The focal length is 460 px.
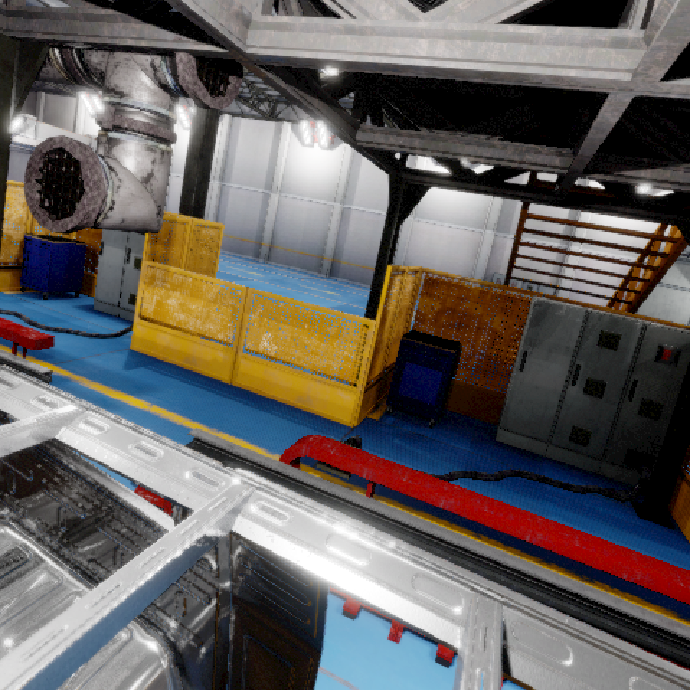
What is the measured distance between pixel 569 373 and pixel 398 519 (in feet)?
13.0

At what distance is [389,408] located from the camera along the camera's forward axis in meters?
7.12

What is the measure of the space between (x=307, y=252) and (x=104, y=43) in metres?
23.4

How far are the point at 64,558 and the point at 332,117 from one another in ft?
11.5

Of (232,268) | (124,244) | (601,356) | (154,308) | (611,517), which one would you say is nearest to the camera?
(611,517)

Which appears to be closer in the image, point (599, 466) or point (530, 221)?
point (599, 466)

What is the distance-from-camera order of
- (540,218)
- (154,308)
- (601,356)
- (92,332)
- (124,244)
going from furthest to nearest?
(124,244)
(92,332)
(154,308)
(540,218)
(601,356)

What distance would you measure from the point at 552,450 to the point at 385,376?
2.62m

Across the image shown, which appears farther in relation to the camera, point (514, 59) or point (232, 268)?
point (232, 268)

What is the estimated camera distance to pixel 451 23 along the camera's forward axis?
205 cm

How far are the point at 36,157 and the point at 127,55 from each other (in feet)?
2.91

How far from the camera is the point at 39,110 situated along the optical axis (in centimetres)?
3111

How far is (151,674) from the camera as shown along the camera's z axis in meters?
1.60

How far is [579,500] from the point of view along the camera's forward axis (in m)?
5.76

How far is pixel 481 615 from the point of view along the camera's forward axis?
982 mm

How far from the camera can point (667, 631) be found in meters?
3.44

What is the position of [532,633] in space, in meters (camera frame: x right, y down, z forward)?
(0.37, 0.57, 0.98)

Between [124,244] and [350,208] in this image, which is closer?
[124,244]

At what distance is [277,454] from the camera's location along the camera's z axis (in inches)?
208

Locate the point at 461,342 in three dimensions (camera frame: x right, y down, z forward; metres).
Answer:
(1.95, -0.08, 7.74)

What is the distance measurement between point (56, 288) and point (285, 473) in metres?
7.97

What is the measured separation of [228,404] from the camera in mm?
6305

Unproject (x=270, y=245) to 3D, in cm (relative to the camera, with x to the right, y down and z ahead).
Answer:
(-438, -591, 2651)
